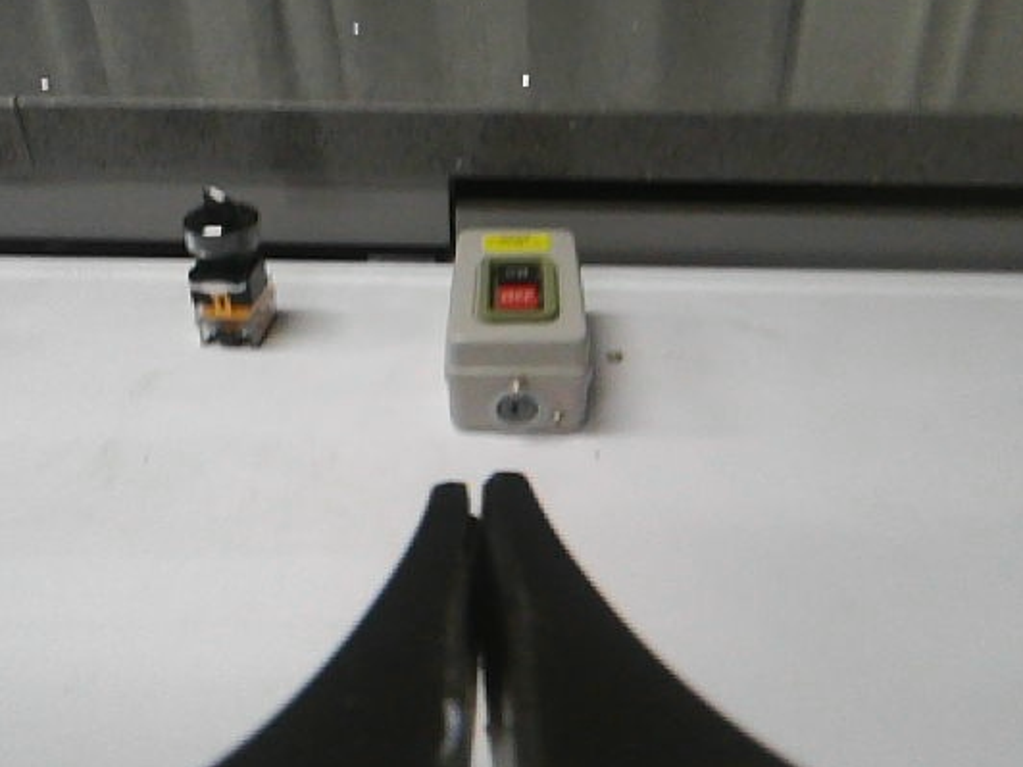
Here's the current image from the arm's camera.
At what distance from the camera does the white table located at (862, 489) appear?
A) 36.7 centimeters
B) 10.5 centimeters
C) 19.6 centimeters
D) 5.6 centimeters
A) 36.7 centimeters
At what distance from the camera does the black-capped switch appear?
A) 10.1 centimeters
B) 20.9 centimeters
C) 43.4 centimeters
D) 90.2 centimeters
C) 43.4 centimeters
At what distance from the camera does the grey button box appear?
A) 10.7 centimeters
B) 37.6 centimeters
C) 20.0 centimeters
B) 37.6 centimeters
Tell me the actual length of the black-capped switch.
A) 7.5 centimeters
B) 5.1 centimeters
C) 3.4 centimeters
A) 7.5 centimeters
